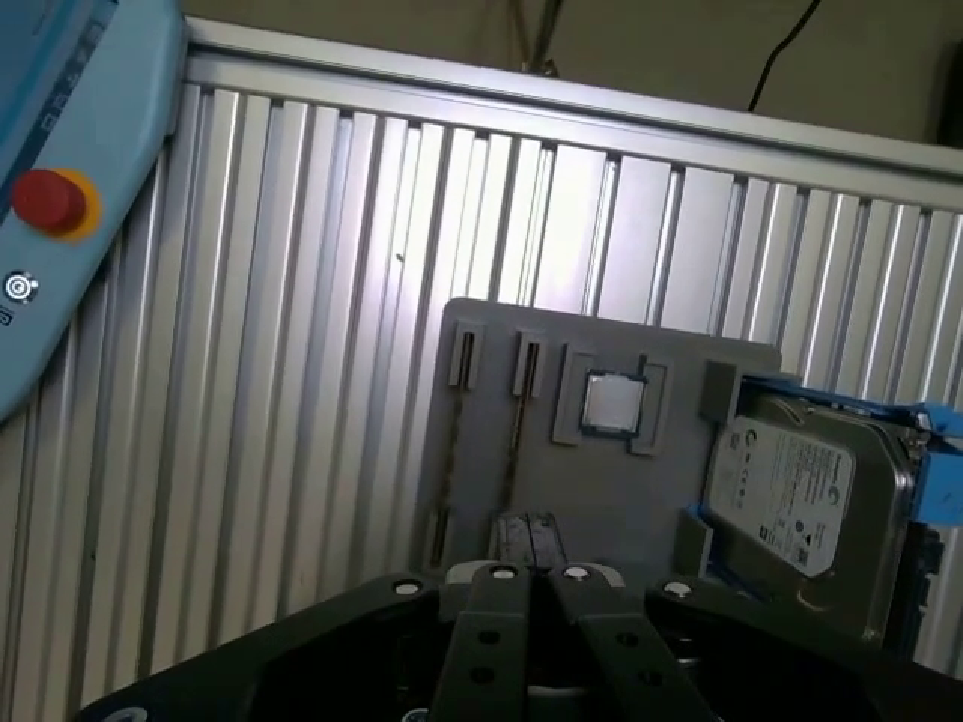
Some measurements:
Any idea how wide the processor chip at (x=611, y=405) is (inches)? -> ~1.3 in
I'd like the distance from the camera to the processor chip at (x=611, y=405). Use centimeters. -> ~34.4 cm
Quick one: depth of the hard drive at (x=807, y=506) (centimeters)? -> ~26.3 cm
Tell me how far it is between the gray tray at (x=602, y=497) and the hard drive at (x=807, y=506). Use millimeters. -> ~122 mm
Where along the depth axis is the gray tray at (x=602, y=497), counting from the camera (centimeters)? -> ~36.0 cm
